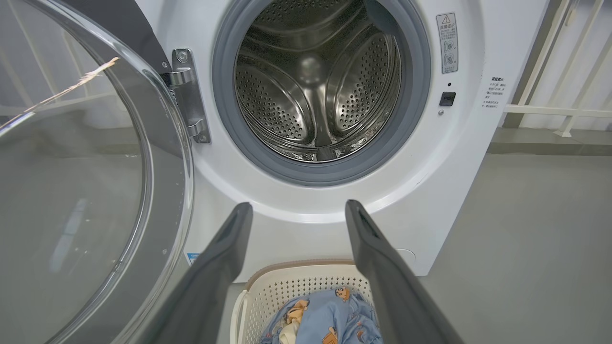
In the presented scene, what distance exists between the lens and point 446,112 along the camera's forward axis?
14.63 inches

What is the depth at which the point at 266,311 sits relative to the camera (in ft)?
1.58

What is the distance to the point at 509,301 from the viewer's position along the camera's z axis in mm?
533

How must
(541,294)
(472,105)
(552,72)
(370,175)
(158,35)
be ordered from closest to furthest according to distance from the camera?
(158,35) < (472,105) < (370,175) < (541,294) < (552,72)

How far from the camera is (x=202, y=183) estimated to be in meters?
0.40

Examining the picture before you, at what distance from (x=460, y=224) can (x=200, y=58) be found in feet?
2.80

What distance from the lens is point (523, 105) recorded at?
47.28 inches

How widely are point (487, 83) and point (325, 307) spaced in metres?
0.46

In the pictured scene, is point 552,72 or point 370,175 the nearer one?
point 370,175

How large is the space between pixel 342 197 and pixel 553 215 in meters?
0.90

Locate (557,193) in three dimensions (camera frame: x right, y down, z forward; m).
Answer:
(1.044, 0.102, 0.917)

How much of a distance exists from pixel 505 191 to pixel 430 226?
0.71m

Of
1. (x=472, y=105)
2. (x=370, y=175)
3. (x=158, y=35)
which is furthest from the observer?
(x=370, y=175)

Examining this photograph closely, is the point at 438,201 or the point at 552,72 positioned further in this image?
the point at 552,72

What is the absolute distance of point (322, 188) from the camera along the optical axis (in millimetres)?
445

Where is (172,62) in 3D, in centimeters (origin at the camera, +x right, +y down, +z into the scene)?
(-17.4, -14.0, 30.4)

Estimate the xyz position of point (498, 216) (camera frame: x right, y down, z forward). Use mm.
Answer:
(678, 167, 796)

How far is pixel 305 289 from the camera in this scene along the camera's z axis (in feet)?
1.64

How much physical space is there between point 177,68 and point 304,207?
1.020 feet

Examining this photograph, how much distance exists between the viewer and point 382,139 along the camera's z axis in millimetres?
407

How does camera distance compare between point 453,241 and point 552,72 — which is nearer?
point 453,241

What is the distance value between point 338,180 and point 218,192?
0.22m

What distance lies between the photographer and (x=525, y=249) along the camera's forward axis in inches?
26.33
